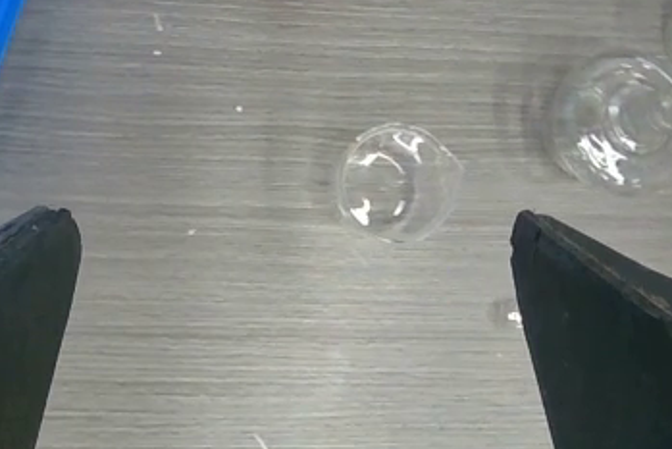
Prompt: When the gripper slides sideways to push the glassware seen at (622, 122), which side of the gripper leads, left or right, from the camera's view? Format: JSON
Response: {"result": "right"}

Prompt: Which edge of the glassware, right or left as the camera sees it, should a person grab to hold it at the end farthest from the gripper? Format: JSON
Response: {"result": "right"}

